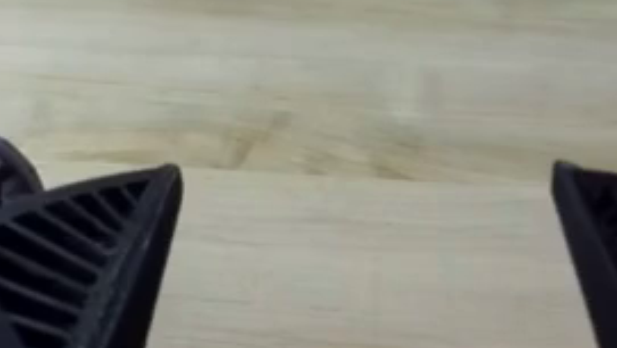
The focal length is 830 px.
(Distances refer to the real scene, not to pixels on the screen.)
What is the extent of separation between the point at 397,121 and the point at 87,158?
15.7 cm

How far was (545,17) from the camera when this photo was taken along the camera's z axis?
494 millimetres

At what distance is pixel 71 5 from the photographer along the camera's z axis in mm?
521

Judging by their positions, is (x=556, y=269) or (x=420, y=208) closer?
(x=556, y=269)

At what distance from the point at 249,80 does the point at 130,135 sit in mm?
72

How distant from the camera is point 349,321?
345 millimetres

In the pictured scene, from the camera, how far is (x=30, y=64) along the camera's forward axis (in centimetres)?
47.8

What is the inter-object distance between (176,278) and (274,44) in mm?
173

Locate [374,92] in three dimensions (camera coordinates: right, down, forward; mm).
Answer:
(36, -45, 449)

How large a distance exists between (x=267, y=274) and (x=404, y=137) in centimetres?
10.7

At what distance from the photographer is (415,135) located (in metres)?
0.424

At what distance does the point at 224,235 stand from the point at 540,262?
141 mm

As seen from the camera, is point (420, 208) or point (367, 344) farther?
point (420, 208)

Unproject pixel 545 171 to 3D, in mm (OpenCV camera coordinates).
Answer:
(115, -1, 401)

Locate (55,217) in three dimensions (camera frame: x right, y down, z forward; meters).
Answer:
(-0.048, 0.008, 0.162)

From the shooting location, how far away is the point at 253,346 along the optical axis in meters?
0.339

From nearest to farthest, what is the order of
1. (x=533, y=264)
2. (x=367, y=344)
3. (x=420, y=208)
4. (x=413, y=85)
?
(x=367, y=344) → (x=533, y=264) → (x=420, y=208) → (x=413, y=85)

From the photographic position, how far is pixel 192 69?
470mm

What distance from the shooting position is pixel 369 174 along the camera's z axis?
0.405m

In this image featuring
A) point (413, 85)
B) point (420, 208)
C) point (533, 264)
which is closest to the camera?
point (533, 264)

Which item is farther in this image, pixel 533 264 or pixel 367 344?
pixel 533 264

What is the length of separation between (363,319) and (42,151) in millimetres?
189

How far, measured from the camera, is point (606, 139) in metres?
0.415
